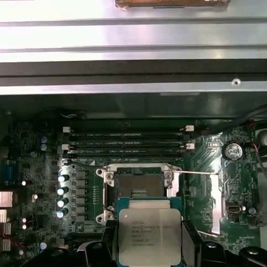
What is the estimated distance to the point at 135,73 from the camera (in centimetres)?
12.2

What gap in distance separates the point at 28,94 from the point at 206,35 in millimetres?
259

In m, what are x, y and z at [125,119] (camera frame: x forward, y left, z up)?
(0.269, 0.010, 0.017)

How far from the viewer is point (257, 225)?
24.6 centimetres

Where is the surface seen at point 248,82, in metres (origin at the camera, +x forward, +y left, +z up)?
(0.119, -0.063, 0.028)

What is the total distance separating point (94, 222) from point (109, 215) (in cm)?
2.1

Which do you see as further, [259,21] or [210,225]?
[259,21]

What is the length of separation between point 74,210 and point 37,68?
18.7 centimetres

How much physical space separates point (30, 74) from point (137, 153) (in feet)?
0.53

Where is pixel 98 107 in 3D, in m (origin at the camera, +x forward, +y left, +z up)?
(0.219, 0.035, 0.025)

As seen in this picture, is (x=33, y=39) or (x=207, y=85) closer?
(x=207, y=85)

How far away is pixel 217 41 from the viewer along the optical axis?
0.967 ft

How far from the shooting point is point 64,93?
124 millimetres

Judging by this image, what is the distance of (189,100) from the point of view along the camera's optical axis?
185 mm

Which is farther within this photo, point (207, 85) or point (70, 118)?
point (70, 118)

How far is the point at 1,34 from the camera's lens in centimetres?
30.9

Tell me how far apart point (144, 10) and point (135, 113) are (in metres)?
0.16

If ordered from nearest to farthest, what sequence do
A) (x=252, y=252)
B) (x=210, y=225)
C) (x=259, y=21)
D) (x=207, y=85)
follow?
(x=252, y=252)
(x=207, y=85)
(x=210, y=225)
(x=259, y=21)

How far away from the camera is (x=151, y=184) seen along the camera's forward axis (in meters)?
0.26

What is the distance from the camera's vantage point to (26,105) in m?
0.20

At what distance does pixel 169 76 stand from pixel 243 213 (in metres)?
0.21

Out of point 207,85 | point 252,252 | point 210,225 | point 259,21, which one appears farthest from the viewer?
point 259,21

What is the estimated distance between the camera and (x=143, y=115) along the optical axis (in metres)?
0.25
